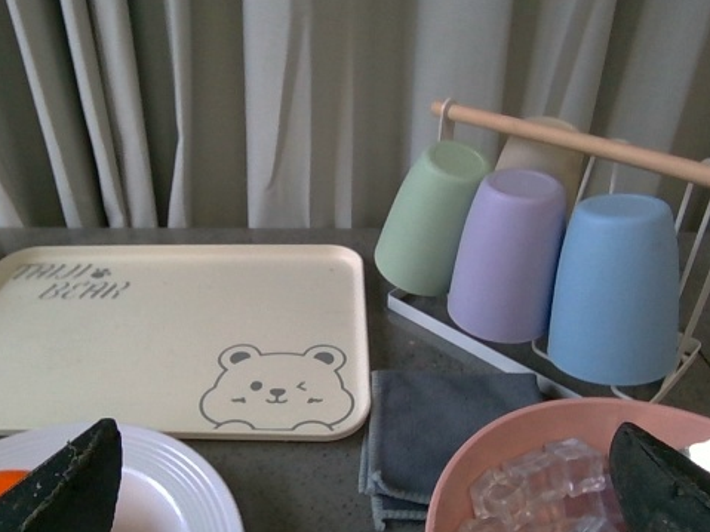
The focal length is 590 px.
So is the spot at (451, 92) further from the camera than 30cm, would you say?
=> Yes
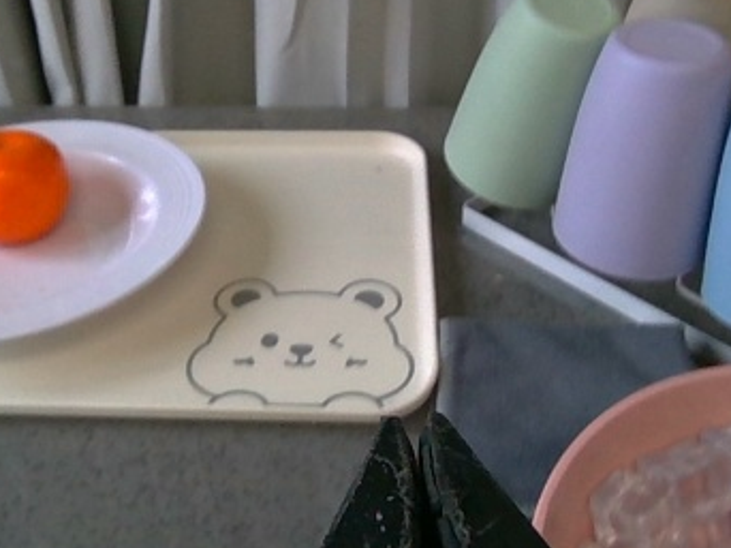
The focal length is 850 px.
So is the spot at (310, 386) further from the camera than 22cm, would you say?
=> Yes
